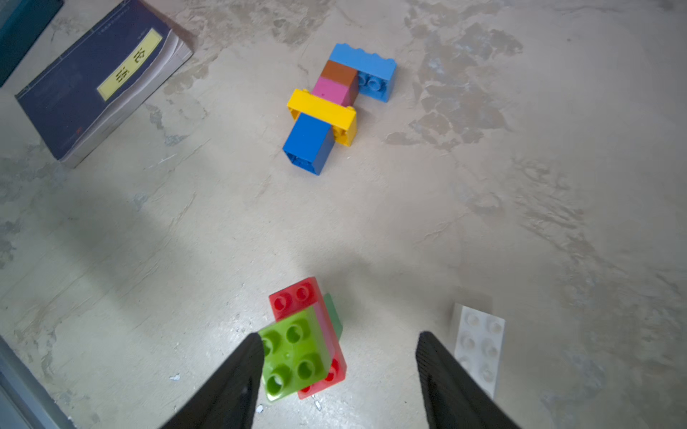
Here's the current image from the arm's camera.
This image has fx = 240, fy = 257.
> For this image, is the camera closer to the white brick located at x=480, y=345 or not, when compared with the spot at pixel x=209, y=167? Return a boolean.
true
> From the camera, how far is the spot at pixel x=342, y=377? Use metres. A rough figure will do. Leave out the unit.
0.15
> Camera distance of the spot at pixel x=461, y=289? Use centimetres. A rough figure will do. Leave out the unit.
21
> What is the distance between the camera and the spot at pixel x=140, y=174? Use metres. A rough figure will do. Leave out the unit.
0.27
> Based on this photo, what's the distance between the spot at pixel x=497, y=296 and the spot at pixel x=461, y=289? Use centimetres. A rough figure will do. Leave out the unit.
3
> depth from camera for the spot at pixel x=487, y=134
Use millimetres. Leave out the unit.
241
